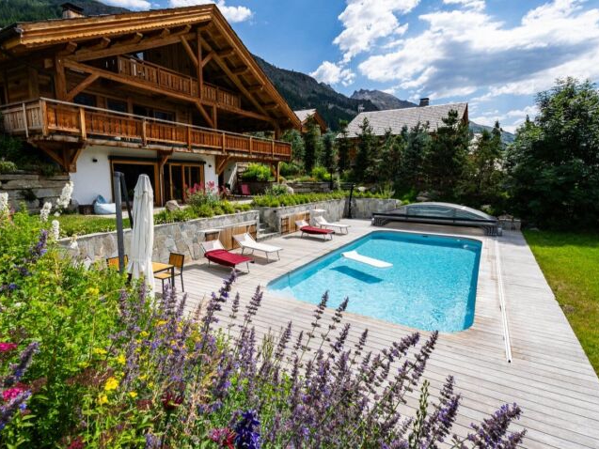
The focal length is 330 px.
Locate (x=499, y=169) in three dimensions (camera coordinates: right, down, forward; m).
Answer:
(11.56, -3.18, 19.45)

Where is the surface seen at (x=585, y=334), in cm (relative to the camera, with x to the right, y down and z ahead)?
(448, 173, 529)

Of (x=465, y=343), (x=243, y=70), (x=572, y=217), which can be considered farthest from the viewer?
(x=243, y=70)

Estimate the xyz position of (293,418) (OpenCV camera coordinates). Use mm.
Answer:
(-36, 1180, 2033)

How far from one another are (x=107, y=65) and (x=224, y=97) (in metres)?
5.78

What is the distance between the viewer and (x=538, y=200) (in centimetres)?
1485

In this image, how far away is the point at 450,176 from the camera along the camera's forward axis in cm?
2145

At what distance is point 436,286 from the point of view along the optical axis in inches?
360

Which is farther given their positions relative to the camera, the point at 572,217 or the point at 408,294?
the point at 572,217

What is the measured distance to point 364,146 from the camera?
26.3m

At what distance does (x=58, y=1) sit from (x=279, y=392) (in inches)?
3752

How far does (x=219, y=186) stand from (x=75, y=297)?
17.6m

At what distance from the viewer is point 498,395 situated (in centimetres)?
377

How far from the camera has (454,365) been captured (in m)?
4.35

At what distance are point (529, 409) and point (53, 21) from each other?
45.9 feet

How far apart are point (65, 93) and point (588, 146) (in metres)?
19.8

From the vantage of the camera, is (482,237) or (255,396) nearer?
(255,396)

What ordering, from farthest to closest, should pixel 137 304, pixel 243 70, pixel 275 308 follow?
pixel 243 70 > pixel 275 308 > pixel 137 304

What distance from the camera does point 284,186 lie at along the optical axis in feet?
54.9

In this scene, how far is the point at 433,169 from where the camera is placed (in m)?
21.8

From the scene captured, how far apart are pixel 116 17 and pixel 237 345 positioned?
525 inches

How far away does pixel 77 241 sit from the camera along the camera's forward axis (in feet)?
21.6

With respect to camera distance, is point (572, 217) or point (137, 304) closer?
point (137, 304)
